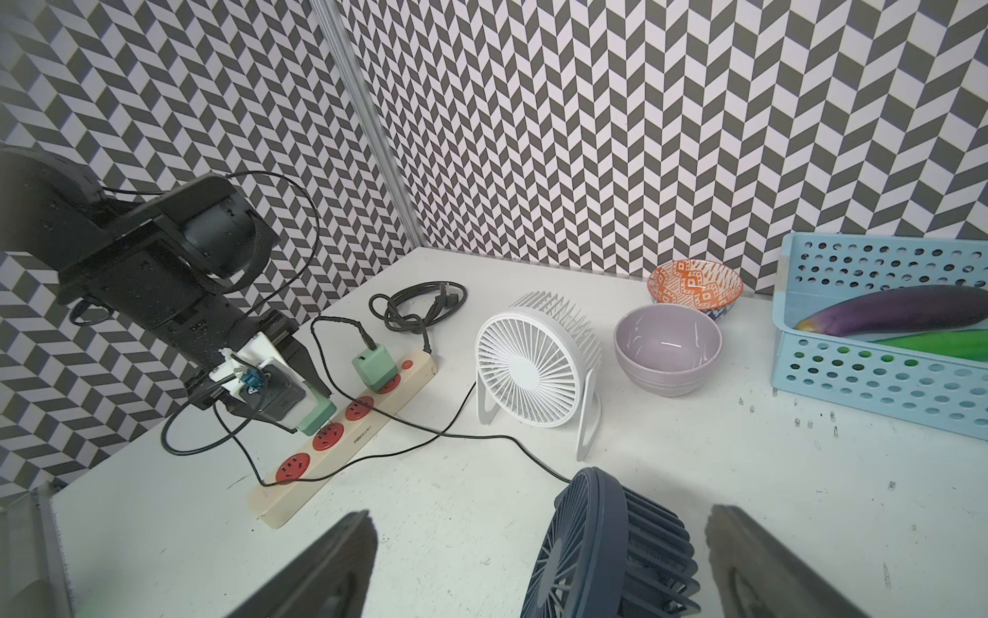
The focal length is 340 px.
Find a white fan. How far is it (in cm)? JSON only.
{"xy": [536, 342], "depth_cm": 32.1}
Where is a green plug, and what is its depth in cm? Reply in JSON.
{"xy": [375, 365], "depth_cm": 44.8}
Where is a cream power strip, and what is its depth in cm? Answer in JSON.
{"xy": [355, 423], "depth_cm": 42.4}
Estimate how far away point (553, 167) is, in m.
0.576
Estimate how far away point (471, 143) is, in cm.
64.1
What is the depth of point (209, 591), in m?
0.328
